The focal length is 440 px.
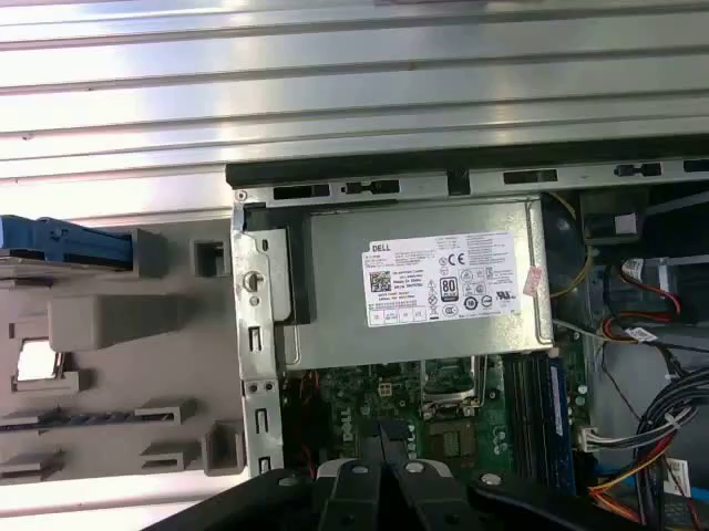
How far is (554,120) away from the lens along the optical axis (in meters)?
0.39

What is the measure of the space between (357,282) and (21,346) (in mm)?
314

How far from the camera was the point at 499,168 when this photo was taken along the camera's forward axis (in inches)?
8.40

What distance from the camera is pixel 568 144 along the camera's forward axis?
21.4 centimetres

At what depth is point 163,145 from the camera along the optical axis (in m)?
0.38

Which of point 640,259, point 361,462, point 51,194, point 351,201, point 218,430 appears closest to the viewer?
point 361,462

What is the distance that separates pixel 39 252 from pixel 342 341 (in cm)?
17.1

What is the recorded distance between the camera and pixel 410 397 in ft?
1.17

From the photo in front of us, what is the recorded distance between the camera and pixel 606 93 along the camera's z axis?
1.281ft

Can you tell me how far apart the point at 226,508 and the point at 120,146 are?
1.209 feet

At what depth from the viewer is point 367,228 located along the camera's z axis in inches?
8.66

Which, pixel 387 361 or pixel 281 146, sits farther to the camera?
pixel 281 146

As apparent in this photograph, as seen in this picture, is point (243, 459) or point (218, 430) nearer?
point (243, 459)

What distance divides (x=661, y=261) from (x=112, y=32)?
0.47 m

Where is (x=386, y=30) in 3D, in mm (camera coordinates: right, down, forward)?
(30, -215, 388)

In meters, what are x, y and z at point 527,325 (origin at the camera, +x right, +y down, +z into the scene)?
(0.088, 0.027, 0.220)

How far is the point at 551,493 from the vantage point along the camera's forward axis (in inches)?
4.12

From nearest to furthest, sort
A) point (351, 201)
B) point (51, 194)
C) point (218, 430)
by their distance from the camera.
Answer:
1. point (351, 201)
2. point (218, 430)
3. point (51, 194)

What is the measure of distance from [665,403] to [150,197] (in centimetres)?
43.6

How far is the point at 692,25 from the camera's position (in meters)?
0.40

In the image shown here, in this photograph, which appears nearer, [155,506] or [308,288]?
[308,288]

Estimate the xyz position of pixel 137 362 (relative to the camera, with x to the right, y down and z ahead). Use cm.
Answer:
(-17.9, 7.5, 36.3)

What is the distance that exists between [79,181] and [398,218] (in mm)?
307
